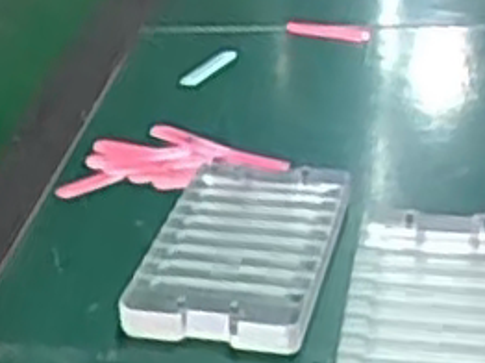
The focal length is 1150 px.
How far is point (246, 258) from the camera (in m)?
0.446
